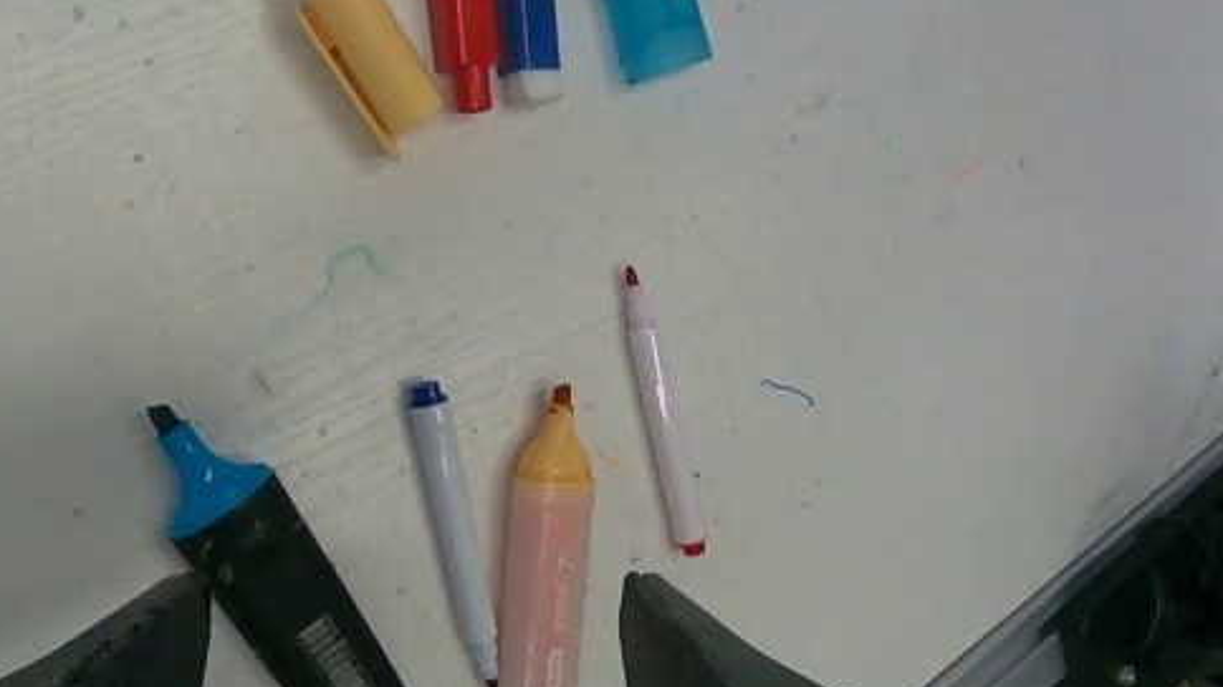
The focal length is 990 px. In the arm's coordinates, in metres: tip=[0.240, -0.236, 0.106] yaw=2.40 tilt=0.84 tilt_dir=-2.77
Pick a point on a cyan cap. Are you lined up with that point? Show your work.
Cyan cap: at (650, 1)
Where the gripper would land if it went straight down: (270, 495)
Error right in the image ≈ 0.104 m
Error up in the image ≈ 0.122 m
Image right, in the arm's axes = (cos(yaw), sin(yaw)) = (cos(2.40), sin(2.40)) = (-0.737, 0.675)
Image up, in the arm's axes = (-sin(yaw), cos(yaw)) = (-0.675, -0.737)
Move = error right × image right + error up × image up = 0.104 × (-0.737, 0.675) + 0.122 × (-0.675, -0.737) = (-0.159, -0.020) m
Goal = tip + move = (0.240, -0.236) + (-0.159, -0.020) = (0.081, -0.256) m
Distance to move = √((-0.159)² + (-0.020)²) = 0.160 m
Lined up (within 0.02 m)? 0.160 ≥ 0.02, so no
